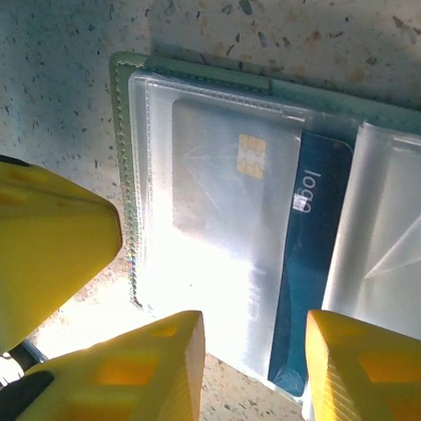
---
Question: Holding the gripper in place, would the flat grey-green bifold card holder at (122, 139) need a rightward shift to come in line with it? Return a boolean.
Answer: True

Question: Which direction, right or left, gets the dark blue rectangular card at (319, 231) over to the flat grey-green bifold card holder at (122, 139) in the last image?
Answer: Left.

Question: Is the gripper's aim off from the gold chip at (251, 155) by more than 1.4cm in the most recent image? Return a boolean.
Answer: True

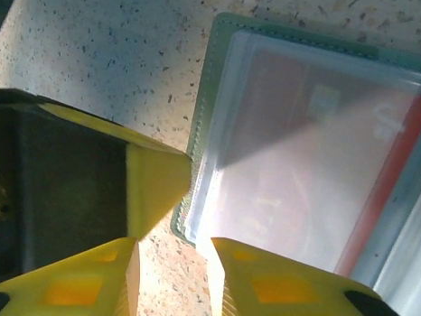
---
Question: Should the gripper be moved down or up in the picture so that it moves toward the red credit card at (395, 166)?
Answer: Up.

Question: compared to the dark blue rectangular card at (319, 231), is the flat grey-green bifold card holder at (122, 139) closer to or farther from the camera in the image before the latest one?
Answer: Farther.

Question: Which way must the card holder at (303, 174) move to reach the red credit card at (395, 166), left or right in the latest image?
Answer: Right.

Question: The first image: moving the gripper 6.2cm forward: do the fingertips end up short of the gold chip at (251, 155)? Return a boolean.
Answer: False

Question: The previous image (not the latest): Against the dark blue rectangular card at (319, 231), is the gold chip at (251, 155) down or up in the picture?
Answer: Up.

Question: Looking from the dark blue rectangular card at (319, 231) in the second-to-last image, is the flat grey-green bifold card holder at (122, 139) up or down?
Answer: Up.

